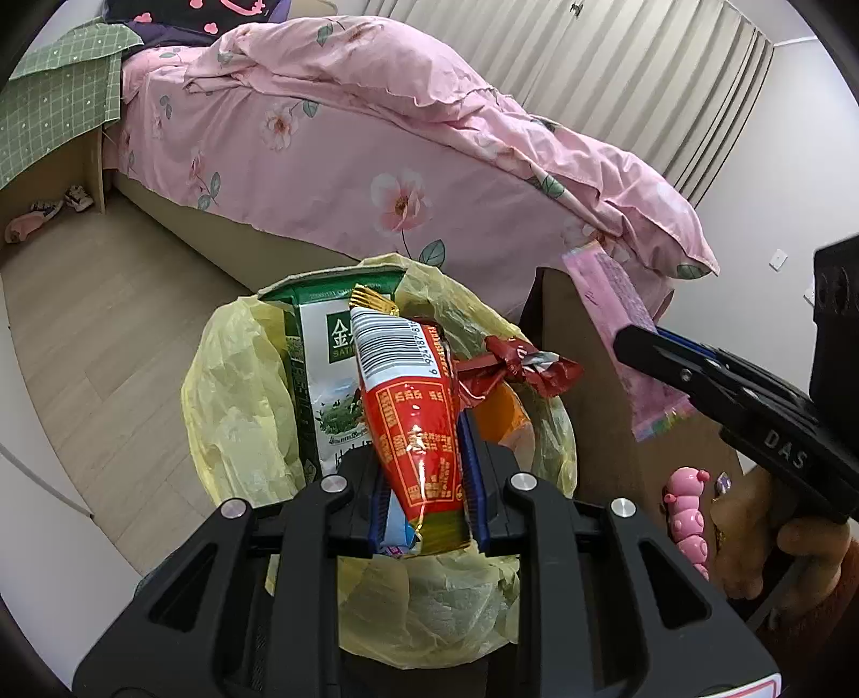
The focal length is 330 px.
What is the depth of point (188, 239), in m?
0.769
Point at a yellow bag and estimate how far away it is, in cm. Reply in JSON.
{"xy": [449, 609], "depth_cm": 10.8}
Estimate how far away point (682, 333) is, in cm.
128.7
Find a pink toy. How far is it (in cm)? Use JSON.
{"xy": [684, 488], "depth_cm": 18.2}
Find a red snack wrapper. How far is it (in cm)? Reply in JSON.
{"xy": [403, 366], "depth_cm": 9.4}
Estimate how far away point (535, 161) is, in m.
0.414
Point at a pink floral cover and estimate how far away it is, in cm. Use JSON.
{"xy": [353, 137], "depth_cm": 46.5}
